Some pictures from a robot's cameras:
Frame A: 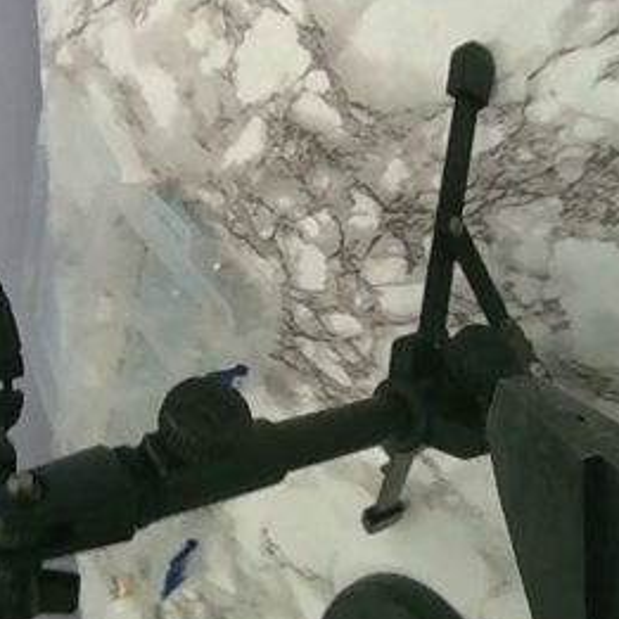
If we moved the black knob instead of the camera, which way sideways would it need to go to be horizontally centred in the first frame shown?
right

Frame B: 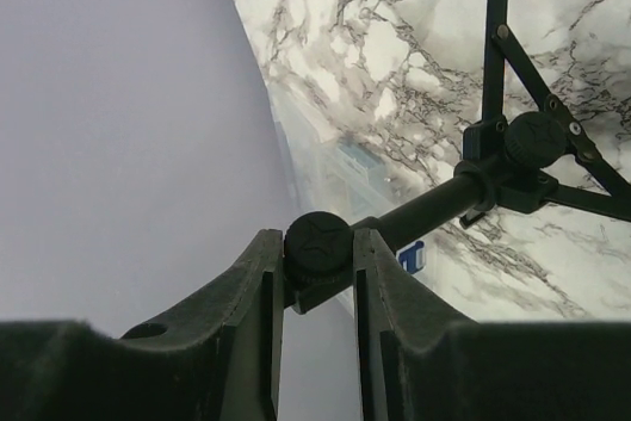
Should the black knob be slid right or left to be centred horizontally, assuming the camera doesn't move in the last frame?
left

